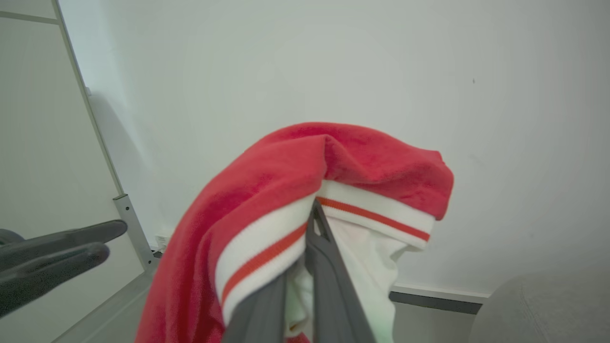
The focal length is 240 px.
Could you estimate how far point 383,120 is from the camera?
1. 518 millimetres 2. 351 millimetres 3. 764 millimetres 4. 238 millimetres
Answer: 1
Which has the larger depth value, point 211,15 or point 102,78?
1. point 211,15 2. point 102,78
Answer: 2
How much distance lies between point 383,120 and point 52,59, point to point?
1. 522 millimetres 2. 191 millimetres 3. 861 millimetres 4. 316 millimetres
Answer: 3
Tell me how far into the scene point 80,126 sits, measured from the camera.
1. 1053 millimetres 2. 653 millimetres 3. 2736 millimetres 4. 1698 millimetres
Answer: 2
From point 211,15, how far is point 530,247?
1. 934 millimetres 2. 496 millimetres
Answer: 1
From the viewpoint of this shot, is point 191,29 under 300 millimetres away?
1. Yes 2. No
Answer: 2
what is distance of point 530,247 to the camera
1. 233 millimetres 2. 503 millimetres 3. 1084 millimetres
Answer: 2
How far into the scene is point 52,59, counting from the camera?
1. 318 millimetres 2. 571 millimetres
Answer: 2
